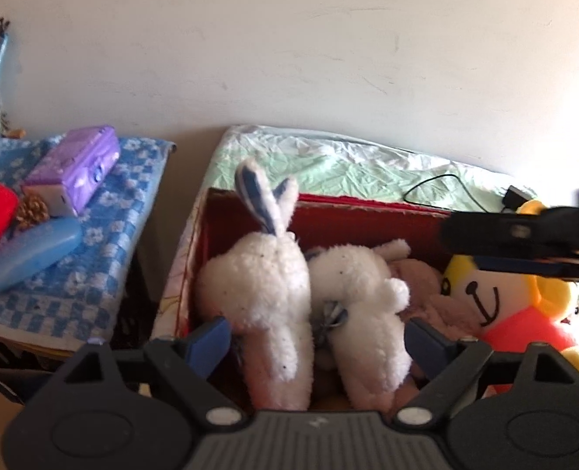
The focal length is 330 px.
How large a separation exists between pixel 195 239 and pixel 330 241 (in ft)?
0.360

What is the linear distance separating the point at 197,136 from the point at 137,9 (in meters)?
0.287

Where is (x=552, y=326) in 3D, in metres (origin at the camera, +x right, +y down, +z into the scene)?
(0.181, 0.064, 0.165)

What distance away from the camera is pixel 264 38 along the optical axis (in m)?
0.489

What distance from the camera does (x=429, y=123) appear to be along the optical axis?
58.8 centimetres

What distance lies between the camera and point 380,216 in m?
0.250

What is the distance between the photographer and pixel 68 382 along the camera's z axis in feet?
0.220

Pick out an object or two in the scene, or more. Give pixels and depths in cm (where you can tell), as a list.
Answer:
- green bed sheet (337, 166): 53.3 cm
- yellow smiling doll (499, 301): 19.8 cm
- dark blurred bar (543, 236): 7.4 cm
- purple pack (75, 166): 35.2 cm
- blue case (31, 253)
- white rabbit (263, 275): 17.4 cm

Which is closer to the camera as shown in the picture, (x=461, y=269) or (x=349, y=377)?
(x=349, y=377)

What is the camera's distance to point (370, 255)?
22.5cm

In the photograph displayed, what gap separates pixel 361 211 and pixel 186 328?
0.507 ft

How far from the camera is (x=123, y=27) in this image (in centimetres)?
44.8

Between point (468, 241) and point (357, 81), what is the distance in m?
0.527

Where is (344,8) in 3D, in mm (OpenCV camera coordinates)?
(83, -385, 449)

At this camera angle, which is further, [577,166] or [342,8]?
[577,166]

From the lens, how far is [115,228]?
368mm

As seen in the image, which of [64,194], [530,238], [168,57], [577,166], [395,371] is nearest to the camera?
[530,238]

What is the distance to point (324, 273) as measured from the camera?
211mm
